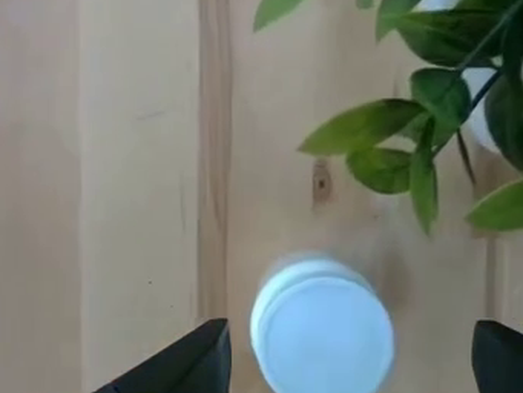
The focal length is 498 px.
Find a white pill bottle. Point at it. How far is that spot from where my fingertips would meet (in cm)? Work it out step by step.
Where the fingertips would meet: at (356, 342), depth: about 11.0 cm
White pill bottle: at (321, 343), depth: about 12.4 cm
Forward = object depth - fingertip depth = 12.4 - 11.0 = 1.4 cm
Right of the fingertips: about -0.7 cm
Down from the fingertips: about 0.3 cm
Distance = sqrt(forward^2 + right^2 + down^2) = sqrt(1.4^2 + (-0.7)^2 + 0.3^2) = 1.6 cm
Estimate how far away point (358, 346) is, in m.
0.125
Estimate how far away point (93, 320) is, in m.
0.190
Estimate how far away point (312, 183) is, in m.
0.191
